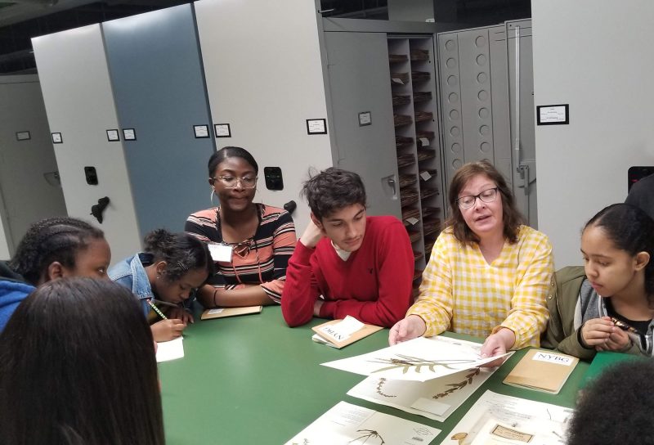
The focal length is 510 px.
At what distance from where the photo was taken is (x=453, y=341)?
1527 millimetres

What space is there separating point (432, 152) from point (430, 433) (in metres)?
2.88

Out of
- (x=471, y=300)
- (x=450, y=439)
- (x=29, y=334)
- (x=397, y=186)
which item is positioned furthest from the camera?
(x=397, y=186)

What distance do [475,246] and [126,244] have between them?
10.0 feet

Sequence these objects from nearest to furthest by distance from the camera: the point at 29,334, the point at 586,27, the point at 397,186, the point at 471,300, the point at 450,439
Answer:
the point at 29,334 → the point at 450,439 → the point at 471,300 → the point at 586,27 → the point at 397,186

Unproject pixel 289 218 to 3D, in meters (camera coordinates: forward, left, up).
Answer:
(2.28, 0.17, 0.02)

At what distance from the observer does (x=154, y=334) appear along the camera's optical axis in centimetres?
176

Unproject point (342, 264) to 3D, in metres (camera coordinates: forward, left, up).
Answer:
(1.86, -0.05, -0.15)

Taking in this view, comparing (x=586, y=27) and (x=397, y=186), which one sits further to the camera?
(x=397, y=186)

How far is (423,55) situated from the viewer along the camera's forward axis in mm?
3582

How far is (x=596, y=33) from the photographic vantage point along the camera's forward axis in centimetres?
228

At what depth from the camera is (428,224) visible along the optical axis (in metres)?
3.85

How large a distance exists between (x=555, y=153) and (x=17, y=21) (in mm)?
7149

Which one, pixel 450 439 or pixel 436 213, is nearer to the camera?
pixel 450 439

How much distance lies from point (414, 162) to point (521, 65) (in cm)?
91

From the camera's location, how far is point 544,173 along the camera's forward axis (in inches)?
100

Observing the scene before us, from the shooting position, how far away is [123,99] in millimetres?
3658

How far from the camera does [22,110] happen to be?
16.1 ft

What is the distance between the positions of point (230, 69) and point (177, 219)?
114 centimetres

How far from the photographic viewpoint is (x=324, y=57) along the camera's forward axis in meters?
2.73

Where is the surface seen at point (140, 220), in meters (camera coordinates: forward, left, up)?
(3.85, 1.40, 0.02)

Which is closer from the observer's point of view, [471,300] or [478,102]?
[471,300]

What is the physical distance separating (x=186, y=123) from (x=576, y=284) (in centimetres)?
261
